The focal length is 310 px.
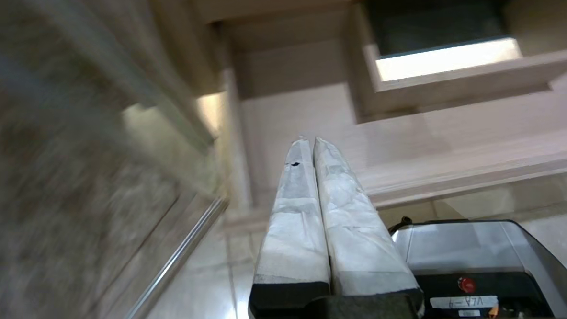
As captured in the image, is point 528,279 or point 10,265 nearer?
point 528,279

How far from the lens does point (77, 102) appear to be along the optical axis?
1.008ft

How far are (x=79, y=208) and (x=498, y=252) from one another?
3.405 ft

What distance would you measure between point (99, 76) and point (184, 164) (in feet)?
0.923

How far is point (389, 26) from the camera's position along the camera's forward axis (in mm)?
759

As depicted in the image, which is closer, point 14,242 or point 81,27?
point 81,27

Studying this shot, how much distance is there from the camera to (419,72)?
727 millimetres

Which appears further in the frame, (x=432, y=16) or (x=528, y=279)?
(x=432, y=16)

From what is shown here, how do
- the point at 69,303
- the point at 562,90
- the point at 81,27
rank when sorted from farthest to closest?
the point at 69,303 → the point at 562,90 → the point at 81,27

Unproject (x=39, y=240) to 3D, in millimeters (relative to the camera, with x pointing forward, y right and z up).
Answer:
(840, -676, -223)

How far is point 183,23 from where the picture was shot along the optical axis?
501mm

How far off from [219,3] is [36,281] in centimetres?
86.2

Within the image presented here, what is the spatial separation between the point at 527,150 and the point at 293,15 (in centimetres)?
55.7

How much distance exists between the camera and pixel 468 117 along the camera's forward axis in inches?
26.04

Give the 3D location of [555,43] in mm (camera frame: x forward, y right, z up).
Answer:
(623, 549, 235)

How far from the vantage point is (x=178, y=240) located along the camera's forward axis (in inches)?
32.51

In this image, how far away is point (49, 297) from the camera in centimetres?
80.0

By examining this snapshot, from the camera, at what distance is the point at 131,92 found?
461mm

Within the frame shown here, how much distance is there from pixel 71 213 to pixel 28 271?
17.9cm

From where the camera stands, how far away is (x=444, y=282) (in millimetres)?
587

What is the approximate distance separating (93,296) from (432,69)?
1.027 m

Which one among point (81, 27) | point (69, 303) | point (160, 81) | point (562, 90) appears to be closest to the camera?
point (81, 27)

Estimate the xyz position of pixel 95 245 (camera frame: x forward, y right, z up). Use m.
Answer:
(0.830, -0.515, -0.237)
